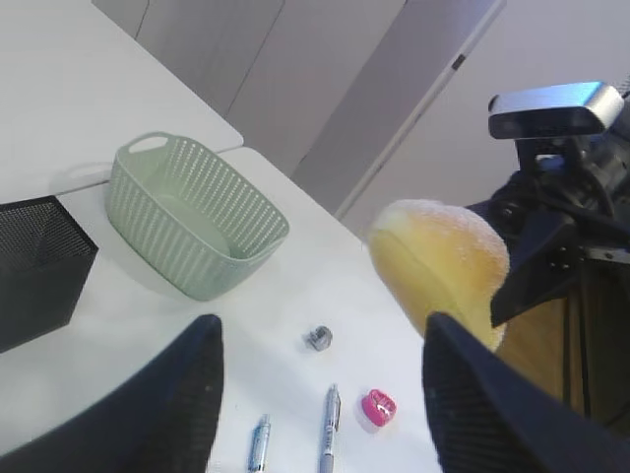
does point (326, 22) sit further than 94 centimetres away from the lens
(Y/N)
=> Y
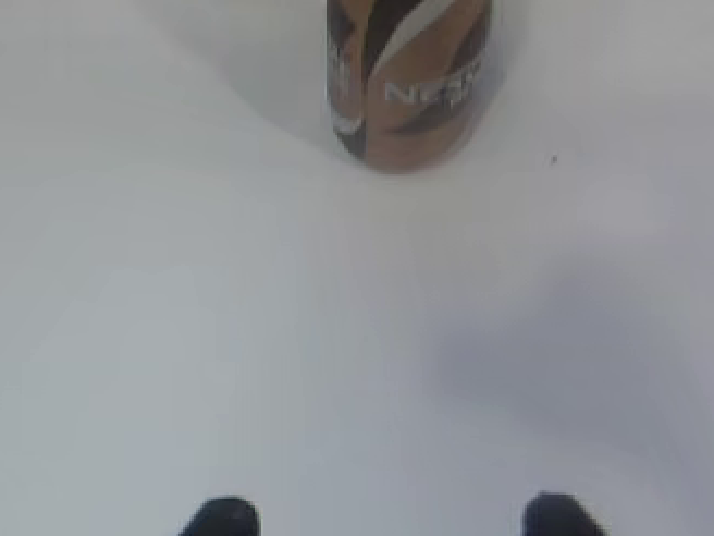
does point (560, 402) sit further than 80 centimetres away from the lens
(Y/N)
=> N
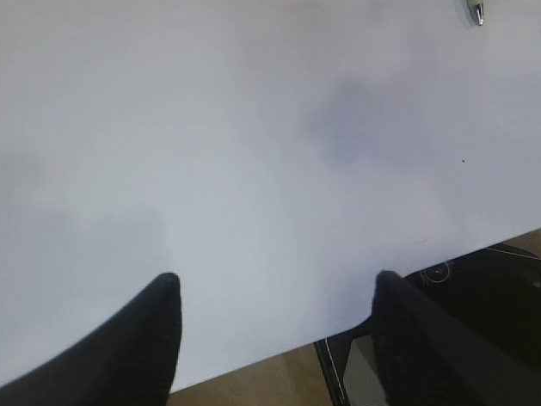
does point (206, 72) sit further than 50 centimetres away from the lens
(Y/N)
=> N
